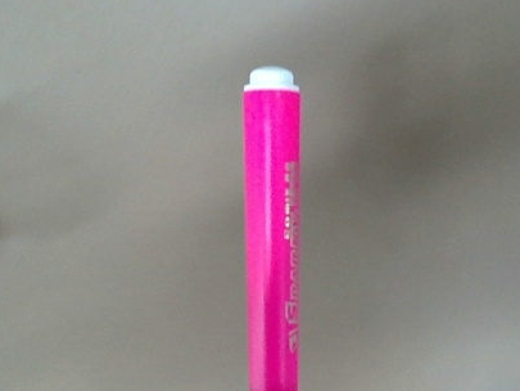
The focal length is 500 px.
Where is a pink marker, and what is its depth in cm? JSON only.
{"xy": [271, 99], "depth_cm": 12.0}
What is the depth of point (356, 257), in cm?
35.3
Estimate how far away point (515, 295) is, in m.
0.36
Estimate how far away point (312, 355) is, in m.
0.40
